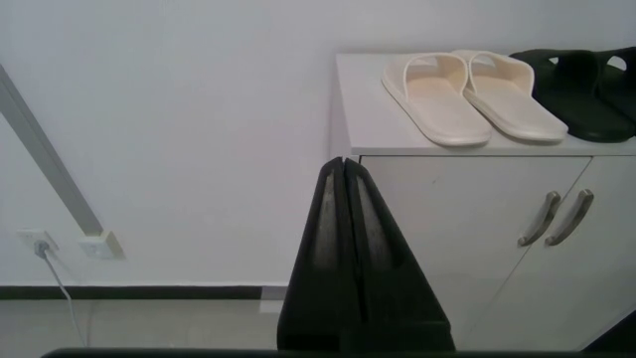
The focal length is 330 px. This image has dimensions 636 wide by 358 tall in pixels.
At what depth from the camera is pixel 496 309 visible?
480 millimetres

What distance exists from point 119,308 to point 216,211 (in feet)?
1.449

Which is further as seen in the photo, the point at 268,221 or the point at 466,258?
the point at 268,221

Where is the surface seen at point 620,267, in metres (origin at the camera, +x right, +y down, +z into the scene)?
(0.406, 0.111, 0.424)

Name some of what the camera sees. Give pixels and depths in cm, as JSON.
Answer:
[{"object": "cabinet", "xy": [447, 239], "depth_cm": 36.2}]

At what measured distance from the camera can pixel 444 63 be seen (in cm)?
33.7

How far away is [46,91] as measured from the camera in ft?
1.603

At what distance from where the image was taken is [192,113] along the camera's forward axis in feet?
1.715

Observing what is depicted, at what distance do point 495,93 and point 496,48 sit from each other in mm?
210

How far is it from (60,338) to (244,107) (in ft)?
2.492

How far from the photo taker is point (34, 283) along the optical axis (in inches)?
31.44

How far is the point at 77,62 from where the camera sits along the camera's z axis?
46.2 centimetres

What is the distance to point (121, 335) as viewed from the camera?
788mm

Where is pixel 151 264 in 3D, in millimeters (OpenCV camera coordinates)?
(-393, 191, 764)

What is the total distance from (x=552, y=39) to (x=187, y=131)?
0.598 meters

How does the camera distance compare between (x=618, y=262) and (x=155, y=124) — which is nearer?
(x=618, y=262)

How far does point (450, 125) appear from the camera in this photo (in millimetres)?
285

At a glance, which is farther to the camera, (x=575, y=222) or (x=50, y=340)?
(x=50, y=340)
